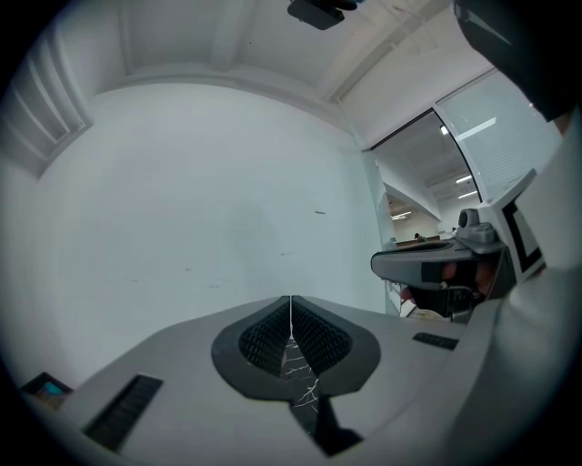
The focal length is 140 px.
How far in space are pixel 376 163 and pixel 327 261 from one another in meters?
1.343

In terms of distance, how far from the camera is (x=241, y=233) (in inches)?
26.78

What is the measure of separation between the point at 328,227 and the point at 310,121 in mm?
1063

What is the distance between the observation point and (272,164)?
2.740ft

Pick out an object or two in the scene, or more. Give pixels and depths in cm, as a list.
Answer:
- plain white wall (183, 210): 56.8 cm

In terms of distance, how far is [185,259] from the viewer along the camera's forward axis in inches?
21.28

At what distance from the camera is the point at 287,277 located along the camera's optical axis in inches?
29.22

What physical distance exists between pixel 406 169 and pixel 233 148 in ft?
11.372

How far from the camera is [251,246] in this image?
69.1 cm

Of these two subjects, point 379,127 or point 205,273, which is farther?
point 379,127

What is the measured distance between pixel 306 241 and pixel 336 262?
0.286 m

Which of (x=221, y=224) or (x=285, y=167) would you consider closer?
(x=221, y=224)

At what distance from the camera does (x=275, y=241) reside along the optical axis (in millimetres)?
753

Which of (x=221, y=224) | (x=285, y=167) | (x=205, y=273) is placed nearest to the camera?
(x=205, y=273)

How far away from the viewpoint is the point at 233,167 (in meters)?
0.717

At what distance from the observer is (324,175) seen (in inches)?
40.42

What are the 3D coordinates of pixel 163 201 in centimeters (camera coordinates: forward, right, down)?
(52.6, -62.4, -14.5)

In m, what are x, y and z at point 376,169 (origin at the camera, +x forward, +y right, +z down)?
(1.342, 0.983, -0.701)
